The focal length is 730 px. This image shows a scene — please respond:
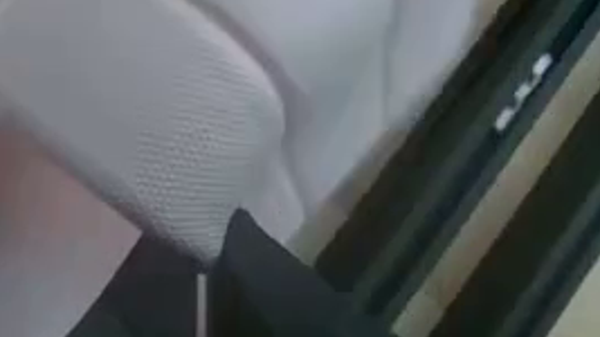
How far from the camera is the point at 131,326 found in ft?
0.225

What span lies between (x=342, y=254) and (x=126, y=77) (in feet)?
0.432

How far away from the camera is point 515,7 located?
245 millimetres

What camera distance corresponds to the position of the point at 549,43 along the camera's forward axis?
0.800 ft

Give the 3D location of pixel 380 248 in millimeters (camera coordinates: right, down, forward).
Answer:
(21, 22, 220)

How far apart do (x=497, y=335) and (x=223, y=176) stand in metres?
0.166

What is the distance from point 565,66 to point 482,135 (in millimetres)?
39

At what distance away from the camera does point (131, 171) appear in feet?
0.324

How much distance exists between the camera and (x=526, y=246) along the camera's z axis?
0.837ft

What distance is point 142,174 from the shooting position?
9.9 cm

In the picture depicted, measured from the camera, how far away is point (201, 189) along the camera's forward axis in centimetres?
10.2

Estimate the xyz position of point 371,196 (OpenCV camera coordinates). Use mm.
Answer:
(20, 8, 227)

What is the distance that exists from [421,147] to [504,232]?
0.048m

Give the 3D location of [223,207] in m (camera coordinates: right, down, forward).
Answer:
(-0.011, 0.006, 0.104)

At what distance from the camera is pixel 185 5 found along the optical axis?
0.102m

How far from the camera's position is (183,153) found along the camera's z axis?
10.1cm
